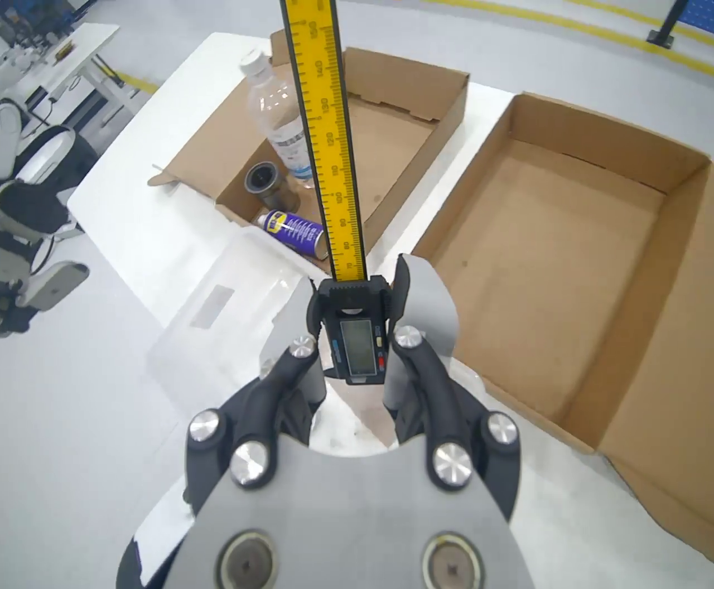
please estimate depth for the caliper located at (x=327, y=144)
Round it.
Answer: approx. 9 centimetres
please estimate depth for the spot at (x=463, y=126)
Round it.
Answer: approx. 38 centimetres
please estimate depth for the spot at (x=499, y=462)
Round it.
Answer: approx. 6 centimetres
please estimate depth for the spot at (x=537, y=38)
Round it.
Answer: approx. 140 centimetres
please estimate depth for the spot at (x=551, y=143)
Round it.
Answer: approx. 33 centimetres
please estimate depth for the spot at (x=167, y=291)
Round it.
Answer: approx. 43 centimetres
